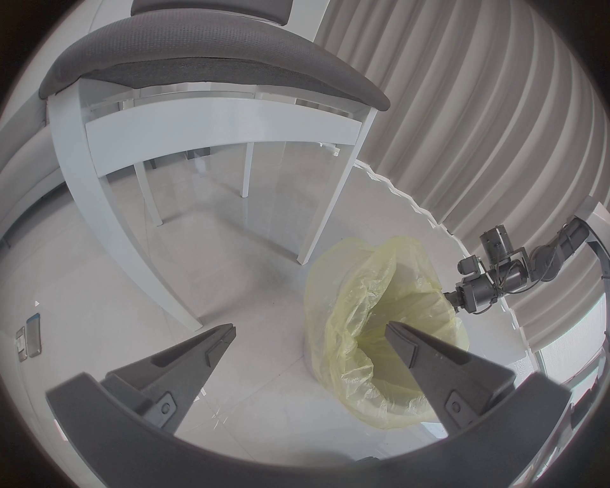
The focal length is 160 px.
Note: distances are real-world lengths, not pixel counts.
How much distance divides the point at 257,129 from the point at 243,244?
407 mm

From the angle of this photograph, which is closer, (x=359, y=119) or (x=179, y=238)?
(x=359, y=119)

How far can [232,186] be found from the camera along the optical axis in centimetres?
66.0

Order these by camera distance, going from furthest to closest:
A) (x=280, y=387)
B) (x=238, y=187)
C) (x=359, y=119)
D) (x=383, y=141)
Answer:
(x=383, y=141), (x=238, y=187), (x=280, y=387), (x=359, y=119)

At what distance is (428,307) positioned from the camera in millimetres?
231

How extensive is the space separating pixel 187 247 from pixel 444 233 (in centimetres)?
154.6

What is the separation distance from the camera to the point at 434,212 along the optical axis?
1.050 m

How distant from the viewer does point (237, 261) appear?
44.7cm

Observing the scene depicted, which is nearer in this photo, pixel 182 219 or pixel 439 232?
pixel 182 219

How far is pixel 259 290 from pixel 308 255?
167 mm

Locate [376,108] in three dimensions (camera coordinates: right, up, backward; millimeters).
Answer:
(103, 197, -183)

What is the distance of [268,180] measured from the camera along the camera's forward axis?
76.4 centimetres

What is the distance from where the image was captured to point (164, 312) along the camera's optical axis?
0.980 ft

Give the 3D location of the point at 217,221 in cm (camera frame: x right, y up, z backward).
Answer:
(-29.8, 8.0, -51.9)

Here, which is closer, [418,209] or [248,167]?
[248,167]

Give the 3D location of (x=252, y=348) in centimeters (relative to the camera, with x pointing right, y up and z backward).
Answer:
(-11.6, -22.7, -31.7)

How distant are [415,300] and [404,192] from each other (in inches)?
48.44

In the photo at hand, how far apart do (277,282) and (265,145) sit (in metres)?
1.094

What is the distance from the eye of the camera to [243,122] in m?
0.111

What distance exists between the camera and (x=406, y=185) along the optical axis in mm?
1137

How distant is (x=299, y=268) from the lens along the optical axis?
491 mm

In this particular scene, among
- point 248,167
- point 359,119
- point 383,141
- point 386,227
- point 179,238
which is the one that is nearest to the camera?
point 359,119

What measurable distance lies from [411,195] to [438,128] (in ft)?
1.841
